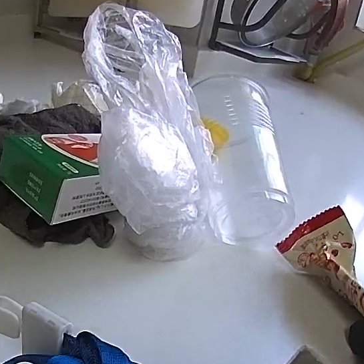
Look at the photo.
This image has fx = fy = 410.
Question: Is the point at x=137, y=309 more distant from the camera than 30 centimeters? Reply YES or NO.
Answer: NO

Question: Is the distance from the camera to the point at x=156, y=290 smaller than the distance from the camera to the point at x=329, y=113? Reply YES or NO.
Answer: YES

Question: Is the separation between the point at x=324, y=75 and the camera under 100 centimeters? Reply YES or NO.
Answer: YES

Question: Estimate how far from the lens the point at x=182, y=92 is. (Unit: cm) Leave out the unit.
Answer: 21.9

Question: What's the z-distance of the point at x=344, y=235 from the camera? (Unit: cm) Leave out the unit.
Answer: 22.3

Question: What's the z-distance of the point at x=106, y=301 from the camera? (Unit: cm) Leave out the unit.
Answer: 18.2

